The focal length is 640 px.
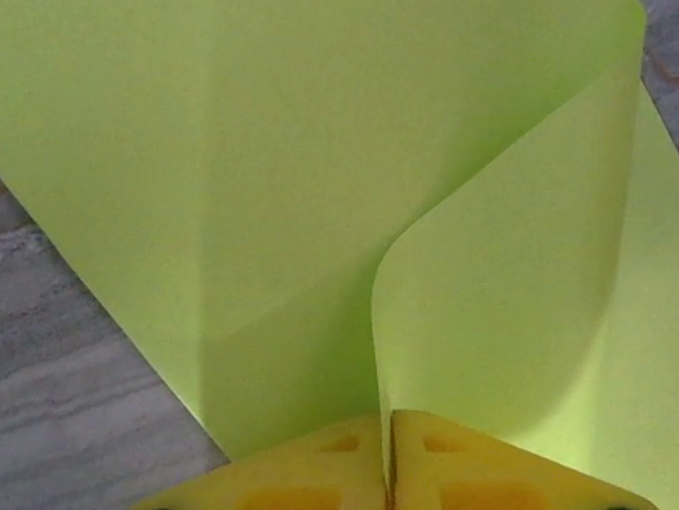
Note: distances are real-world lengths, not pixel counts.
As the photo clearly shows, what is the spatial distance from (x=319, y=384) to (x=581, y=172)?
5.7 centimetres

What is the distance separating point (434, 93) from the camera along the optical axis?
96 mm

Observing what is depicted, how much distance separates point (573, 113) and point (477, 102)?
0.020m

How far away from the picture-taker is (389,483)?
74 millimetres

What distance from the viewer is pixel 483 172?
0.100m

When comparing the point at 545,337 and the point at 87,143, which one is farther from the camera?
the point at 545,337

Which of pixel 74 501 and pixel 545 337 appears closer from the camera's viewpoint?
pixel 74 501

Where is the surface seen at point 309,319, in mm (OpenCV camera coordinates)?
(-4, 9, 90)

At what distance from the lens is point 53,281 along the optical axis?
7.9 centimetres

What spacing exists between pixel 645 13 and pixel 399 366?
0.262ft

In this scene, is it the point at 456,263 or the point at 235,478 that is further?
the point at 456,263

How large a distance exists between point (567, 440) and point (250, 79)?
79mm

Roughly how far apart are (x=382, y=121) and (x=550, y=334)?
45mm

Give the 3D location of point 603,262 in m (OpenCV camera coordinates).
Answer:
(0.046, 0.001, 0.110)

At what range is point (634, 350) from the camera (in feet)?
0.380

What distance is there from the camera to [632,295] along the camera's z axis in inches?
4.53

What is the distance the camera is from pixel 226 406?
0.087m

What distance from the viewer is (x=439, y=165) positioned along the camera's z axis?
97 mm

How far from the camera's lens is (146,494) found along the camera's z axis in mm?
84

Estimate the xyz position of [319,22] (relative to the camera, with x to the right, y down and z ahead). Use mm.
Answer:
(-3, -33, 88)
